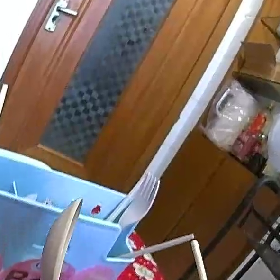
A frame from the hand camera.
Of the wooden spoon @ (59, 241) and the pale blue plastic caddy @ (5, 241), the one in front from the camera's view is the wooden spoon.
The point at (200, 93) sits 1.54 m from the camera.
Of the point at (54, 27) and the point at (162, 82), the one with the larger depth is the point at (162, 82).
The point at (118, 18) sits 1.35 m from the camera.
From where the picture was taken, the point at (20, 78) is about 1.30 m away.
